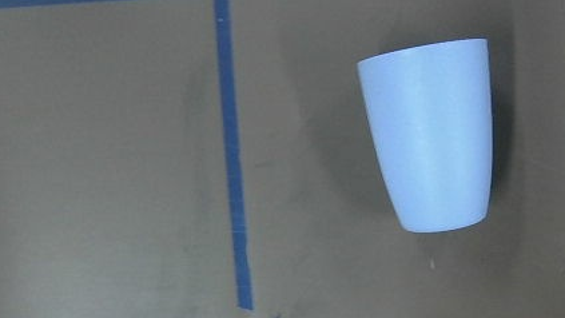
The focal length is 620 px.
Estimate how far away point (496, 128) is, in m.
0.423
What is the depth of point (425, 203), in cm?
36.9
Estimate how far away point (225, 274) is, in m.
0.420
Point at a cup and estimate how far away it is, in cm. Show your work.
Location: (426, 94)
Edge pixels: (421, 45), (447, 229)
Span in pixels = sqrt((447 - 421)**2 + (229 - 45)**2) = 186 px
Physical span ~ 10.7 cm
Depth = focal length * physical span / span in pixels = 620 * 10.7 / 186 = 35.7 cm
